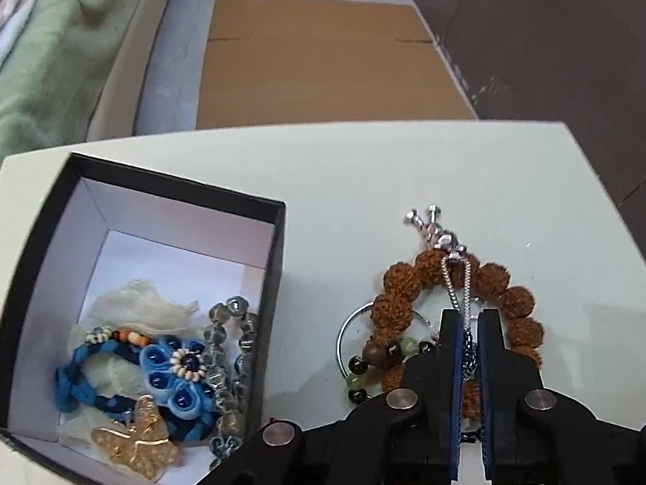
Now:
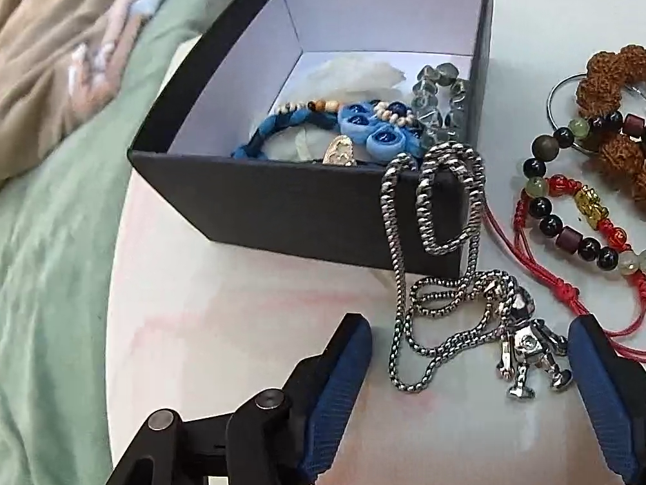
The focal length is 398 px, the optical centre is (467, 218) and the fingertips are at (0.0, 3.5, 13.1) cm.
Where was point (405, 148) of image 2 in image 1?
[200, 415]
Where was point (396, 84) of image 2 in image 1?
[192, 315]
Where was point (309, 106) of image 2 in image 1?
[115, 336]
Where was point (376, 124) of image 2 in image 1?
[174, 382]
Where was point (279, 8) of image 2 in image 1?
[84, 196]
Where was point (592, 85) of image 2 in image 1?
[386, 309]
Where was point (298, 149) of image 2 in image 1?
[111, 377]
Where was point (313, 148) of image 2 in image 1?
[123, 379]
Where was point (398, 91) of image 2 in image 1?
[193, 326]
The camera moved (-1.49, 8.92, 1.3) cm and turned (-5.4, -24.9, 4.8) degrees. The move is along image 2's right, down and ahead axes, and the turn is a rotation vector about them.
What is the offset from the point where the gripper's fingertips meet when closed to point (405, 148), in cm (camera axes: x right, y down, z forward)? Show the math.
In image 1: (200, 415)
Lens distortion: too large to triangulate
Depth by eye ≈ 13.6 cm
Right of the camera = (x − centre x) × depth / focal length = (405 − 467) × 13.6 / 398 = -2.1 cm
Down from the camera = (y − centre y) × depth / focal length = (148 − 218) × 13.6 / 398 = -2.4 cm
From the fingertips = (right, down, depth) − fingertips = (-2.1, -2.4, 13.6) − (0.0, 3.5, 13.1) = (-2.1, -5.9, 0.5) cm
Is that point where the fingertips would close? no
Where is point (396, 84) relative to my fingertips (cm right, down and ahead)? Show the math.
In image 1: (192, 315)
Lens distortion: too large to triangulate
Depth by eye ≈ 15.6 cm
Right of the camera ≈ -2.9 cm
Down from the camera ≈ -5.5 cm
From the fingertips = (right, down, depth) − fingertips = (-2.9, -5.5, 15.6) − (0.0, 3.5, 13.1) = (-2.9, -9.0, 2.5) cm
Is that point where the fingertips would close? no
